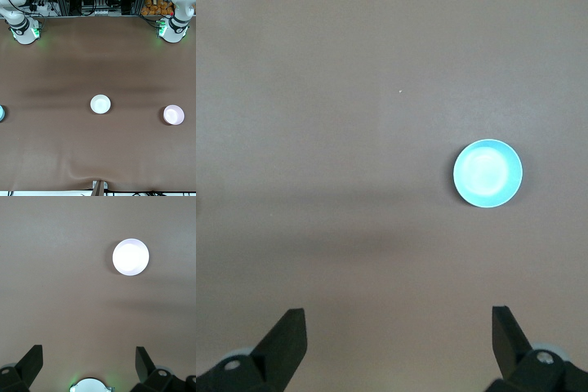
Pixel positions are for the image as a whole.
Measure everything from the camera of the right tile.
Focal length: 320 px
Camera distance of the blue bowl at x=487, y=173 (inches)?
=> 23.1 in, roughly.
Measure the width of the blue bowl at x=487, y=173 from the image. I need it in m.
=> 0.124 m wide.
